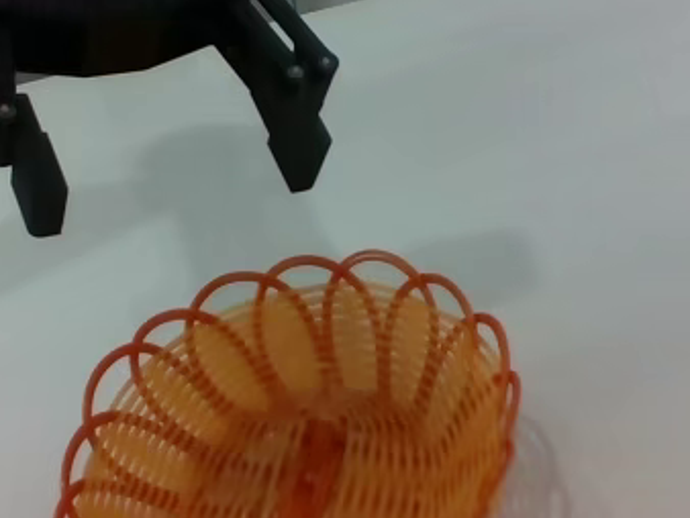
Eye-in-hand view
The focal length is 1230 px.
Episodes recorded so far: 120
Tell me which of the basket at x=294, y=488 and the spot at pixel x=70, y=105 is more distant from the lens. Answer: the spot at pixel x=70, y=105
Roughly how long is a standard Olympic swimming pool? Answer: An Olympic swimming pool is 50 metres long.
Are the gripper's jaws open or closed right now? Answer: The gripper is open, with a wide gap between its jaws.
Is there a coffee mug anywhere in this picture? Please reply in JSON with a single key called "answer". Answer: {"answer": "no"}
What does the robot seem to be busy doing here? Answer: Reaching toward a woven basket
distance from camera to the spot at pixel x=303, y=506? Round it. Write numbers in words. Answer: forty-two centimetres
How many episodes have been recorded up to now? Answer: 120 episodes
